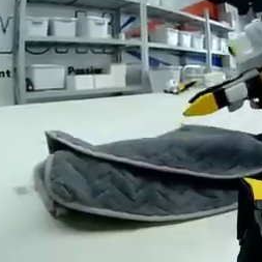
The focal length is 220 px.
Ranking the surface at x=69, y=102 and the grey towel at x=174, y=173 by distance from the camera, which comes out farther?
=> surface at x=69, y=102
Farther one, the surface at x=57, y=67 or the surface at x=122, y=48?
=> surface at x=122, y=48
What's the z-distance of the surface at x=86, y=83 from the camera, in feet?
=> 7.6
